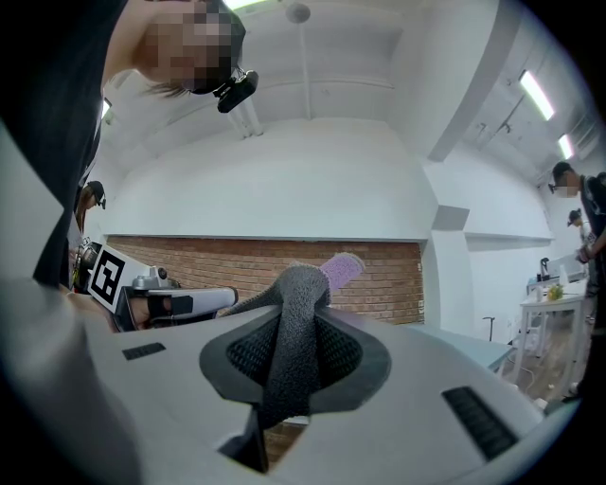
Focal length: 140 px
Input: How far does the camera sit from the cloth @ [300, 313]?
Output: The camera is 8.5 centimetres from the cloth @ [300, 313].
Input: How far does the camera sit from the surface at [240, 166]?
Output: The camera is 142.6 centimetres from the surface at [240, 166].
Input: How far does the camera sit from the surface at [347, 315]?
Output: The camera is 8.1 centimetres from the surface at [347, 315].
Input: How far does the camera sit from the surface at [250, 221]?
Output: The camera is 118.2 centimetres from the surface at [250, 221].
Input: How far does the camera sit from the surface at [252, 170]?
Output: The camera is 137.9 centimetres from the surface at [252, 170].
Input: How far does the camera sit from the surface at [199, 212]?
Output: The camera is 129.3 centimetres from the surface at [199, 212].
